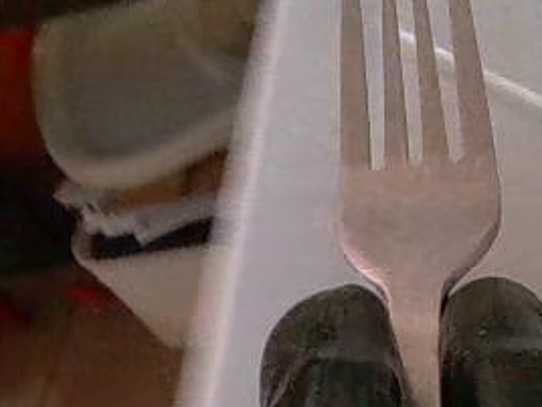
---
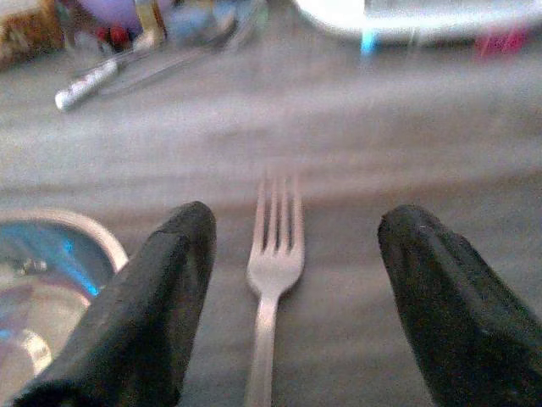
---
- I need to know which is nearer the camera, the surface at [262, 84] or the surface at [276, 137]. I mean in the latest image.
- Closer: the surface at [276, 137]
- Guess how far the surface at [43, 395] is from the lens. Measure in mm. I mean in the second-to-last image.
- The depth is 1101 millimetres.
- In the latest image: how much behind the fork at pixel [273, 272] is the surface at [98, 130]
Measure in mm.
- Around 103 millimetres deeper.
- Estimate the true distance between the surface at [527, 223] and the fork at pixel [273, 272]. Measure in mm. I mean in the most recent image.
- Close to 101 millimetres.
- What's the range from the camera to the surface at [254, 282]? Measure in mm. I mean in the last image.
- Roughly 126 millimetres.
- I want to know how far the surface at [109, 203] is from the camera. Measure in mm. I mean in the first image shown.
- It's roughly 932 millimetres from the lens.
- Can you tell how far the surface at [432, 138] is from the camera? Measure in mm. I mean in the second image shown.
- Looks like 182 millimetres.
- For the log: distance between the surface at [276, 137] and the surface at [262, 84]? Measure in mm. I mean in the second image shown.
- It comes to 73 millimetres.
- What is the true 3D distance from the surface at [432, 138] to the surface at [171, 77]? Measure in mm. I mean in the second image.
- The distance is about 208 millimetres.
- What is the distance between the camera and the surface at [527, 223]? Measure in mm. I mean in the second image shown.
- The depth is 132 millimetres.
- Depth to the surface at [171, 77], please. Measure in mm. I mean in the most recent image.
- Somewhere near 283 millimetres.
